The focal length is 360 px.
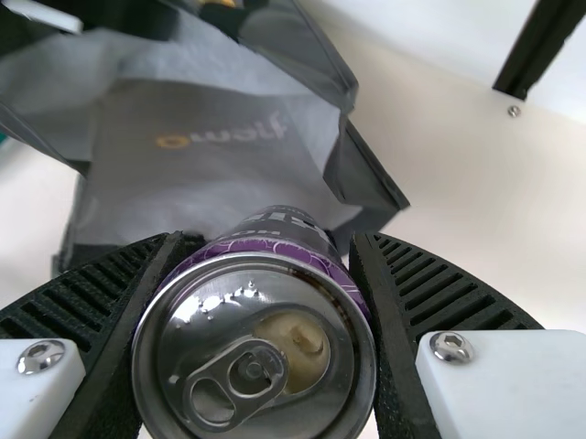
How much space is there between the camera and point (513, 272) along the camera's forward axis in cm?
36.7

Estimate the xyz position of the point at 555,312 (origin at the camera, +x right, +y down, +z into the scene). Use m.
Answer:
(0.257, 0.092, 0.349)

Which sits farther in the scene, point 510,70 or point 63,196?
point 63,196

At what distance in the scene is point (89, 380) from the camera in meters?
0.066

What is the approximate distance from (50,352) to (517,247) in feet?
1.367

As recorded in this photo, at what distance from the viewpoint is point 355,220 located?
1.057 ft

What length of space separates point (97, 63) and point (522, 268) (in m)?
0.422

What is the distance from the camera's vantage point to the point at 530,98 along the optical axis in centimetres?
41.5

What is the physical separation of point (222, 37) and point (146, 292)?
221mm

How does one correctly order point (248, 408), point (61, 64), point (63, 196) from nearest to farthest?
1. point (248, 408)
2. point (61, 64)
3. point (63, 196)

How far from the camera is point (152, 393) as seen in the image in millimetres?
78

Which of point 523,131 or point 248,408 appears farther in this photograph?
point 523,131

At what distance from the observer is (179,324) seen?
0.081 metres

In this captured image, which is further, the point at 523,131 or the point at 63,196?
the point at 63,196

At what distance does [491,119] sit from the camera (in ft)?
1.392

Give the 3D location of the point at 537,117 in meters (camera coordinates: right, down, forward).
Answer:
(0.284, -0.119, 0.415)

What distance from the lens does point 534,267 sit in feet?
1.197

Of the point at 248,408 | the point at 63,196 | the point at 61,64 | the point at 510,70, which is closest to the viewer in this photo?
the point at 248,408

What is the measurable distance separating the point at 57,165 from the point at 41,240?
0.356 ft

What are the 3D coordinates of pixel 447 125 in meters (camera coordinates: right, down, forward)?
(0.185, -0.112, 0.431)

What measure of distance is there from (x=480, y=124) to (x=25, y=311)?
466 millimetres

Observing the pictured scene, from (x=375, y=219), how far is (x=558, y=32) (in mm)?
253

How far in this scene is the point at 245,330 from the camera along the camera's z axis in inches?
3.15
